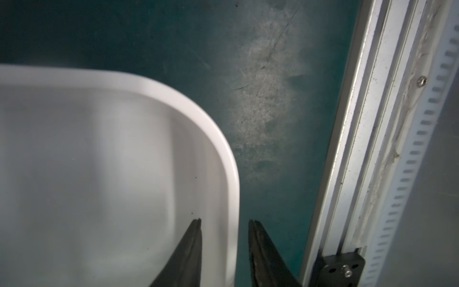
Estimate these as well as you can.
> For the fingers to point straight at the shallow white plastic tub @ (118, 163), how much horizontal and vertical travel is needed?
left by 79 mm, up by 22 mm
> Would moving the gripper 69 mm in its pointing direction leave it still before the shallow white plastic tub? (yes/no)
no
